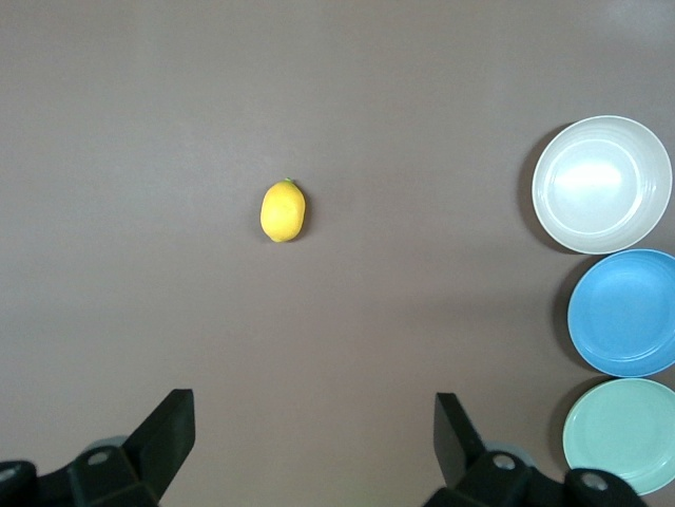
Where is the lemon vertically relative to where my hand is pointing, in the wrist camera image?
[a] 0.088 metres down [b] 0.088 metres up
b
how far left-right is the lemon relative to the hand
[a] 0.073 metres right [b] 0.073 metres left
b
